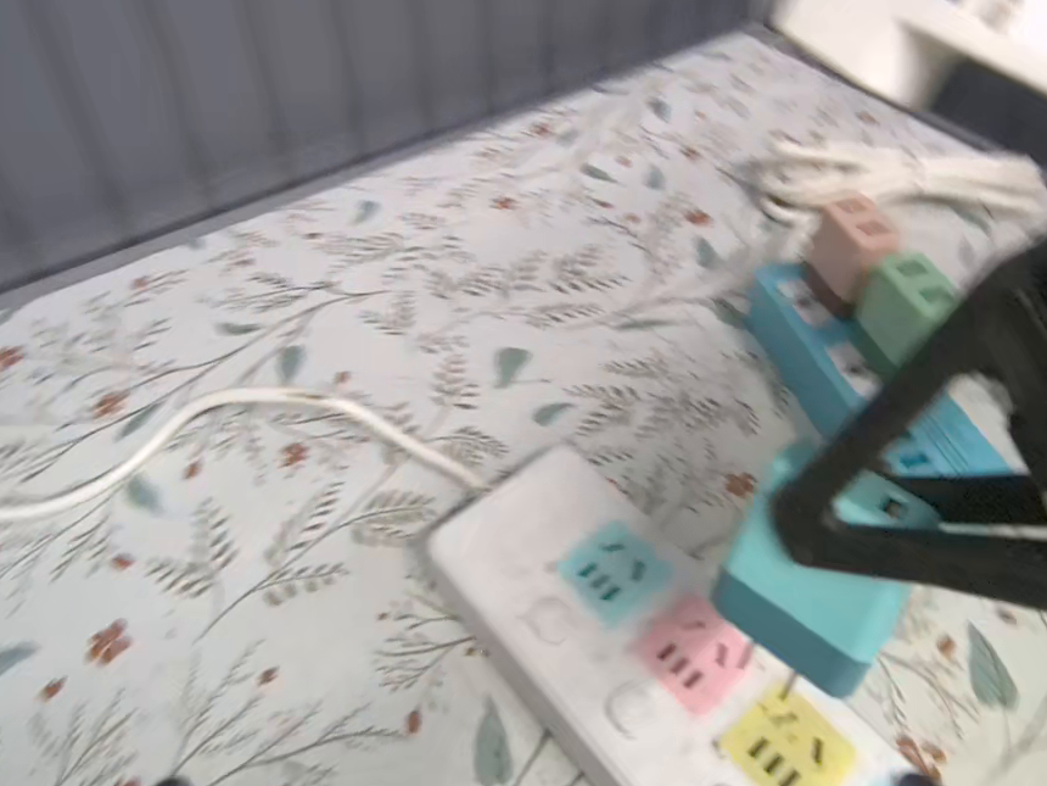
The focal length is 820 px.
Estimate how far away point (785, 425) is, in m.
0.41
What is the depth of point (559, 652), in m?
0.30
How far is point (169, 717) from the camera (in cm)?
31.2
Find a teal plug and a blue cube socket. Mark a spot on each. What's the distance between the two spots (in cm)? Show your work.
Teal plug: at (819, 617), depth ~ 19.8 cm
Blue cube socket: at (616, 572), depth ~ 32.0 cm
Difference in the image plane ~ 4.3 cm
Depth difference = 32.0 - 19.8 = 12.2 cm
Distance = sqrt(difference in the image plane**2 + depth difference**2) = sqrt(4.3**2 + 12.2**2) = 12.9 cm
